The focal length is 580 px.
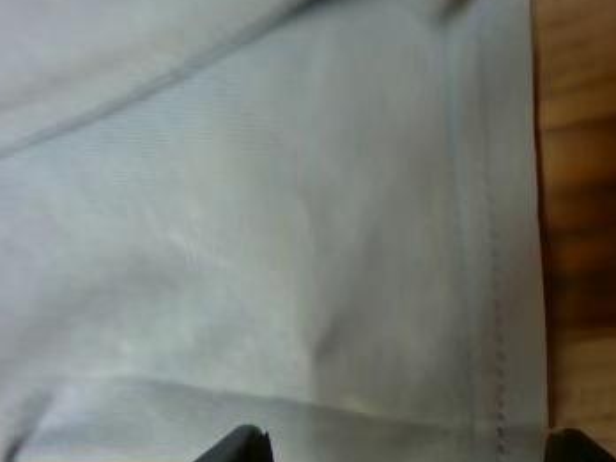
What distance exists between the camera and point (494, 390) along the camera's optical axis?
0.117m

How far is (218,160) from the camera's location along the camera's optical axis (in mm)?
127

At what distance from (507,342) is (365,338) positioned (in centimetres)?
3.1

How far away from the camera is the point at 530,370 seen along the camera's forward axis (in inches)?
4.44

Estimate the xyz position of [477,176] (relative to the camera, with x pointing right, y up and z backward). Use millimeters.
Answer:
(32, 10, -106)

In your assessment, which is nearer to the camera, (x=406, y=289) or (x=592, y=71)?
(x=592, y=71)

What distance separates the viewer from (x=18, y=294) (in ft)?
0.527

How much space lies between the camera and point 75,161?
142 millimetres

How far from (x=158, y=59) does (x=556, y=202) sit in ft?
0.281

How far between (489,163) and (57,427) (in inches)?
5.48

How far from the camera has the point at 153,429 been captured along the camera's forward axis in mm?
157

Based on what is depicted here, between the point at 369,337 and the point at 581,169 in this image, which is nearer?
the point at 581,169

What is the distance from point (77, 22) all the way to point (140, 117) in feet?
0.076

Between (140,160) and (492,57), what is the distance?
0.079 metres

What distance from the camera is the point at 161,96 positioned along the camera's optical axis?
12.8 cm

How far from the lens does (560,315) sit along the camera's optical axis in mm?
107

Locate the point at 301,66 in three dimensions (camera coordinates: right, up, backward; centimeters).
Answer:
(-0.1, 3.2, -11.4)

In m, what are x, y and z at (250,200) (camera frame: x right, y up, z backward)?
(-0.012, 0.006, -0.127)

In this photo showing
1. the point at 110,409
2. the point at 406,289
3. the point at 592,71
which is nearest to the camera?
the point at 592,71

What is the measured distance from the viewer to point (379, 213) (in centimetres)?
11.6

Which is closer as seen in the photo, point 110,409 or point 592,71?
point 592,71

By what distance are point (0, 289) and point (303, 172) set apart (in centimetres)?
9.2

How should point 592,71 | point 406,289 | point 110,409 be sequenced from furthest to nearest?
point 110,409 → point 406,289 → point 592,71
